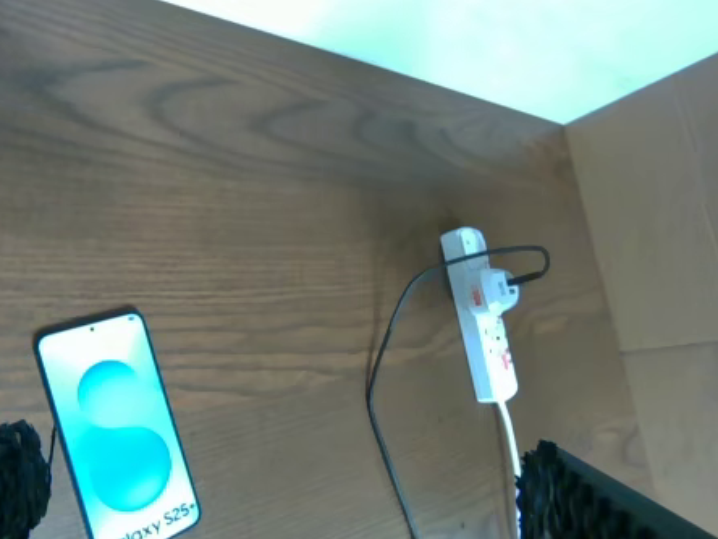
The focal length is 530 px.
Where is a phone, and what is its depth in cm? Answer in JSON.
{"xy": [94, 350], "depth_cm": 35.2}
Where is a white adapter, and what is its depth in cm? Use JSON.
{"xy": [485, 297], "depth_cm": 57.1}
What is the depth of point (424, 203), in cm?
62.9
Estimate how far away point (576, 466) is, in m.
0.09
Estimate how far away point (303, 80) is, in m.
0.54
